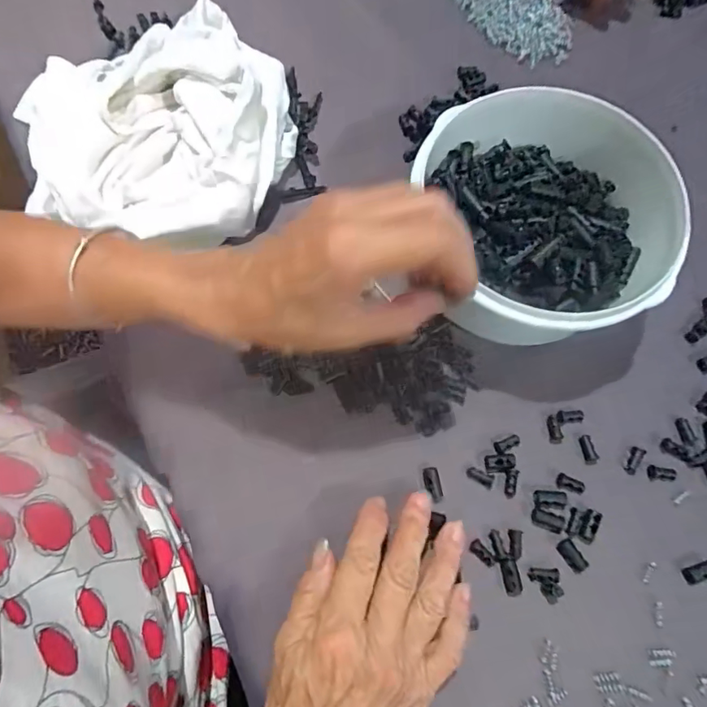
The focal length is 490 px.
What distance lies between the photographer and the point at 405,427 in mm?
330

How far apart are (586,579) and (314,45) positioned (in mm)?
529

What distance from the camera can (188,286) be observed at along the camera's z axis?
0.242m

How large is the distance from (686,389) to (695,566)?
113mm

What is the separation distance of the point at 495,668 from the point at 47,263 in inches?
13.39

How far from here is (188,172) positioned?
0.342 metres

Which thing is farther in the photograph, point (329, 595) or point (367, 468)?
point (367, 468)

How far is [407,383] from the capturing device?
337 millimetres

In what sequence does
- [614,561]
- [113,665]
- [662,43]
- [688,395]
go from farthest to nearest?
[662,43] > [688,395] > [614,561] > [113,665]

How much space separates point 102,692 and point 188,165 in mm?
314

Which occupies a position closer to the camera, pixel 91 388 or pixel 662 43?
pixel 91 388

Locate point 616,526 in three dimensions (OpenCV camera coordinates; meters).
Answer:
(0.164, 0.108, 0.318)

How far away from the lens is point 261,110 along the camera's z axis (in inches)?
13.65

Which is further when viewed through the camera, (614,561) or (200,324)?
(614,561)

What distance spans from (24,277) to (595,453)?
35.9 cm

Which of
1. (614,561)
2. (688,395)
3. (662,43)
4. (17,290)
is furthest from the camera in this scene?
(662,43)

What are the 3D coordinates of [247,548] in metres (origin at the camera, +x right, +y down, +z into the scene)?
(-0.066, 0.122, 0.302)

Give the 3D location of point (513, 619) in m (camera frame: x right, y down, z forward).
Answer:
(0.094, 0.158, 0.296)

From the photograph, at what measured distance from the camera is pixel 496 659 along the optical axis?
29.1 centimetres

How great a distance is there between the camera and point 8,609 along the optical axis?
0.199 meters

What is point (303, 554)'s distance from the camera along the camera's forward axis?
11.78 inches

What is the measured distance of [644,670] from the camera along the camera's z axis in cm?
29.2

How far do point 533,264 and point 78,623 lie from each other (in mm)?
301
